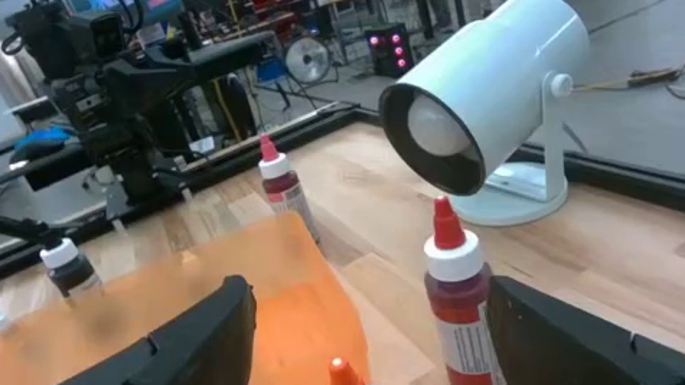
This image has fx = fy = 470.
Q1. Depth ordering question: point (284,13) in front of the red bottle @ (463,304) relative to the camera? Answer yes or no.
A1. no

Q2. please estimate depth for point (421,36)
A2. 434.5 cm

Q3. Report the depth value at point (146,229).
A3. 64.4 cm

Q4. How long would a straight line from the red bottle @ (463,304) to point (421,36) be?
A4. 441.8 cm

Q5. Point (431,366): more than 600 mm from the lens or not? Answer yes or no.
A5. no

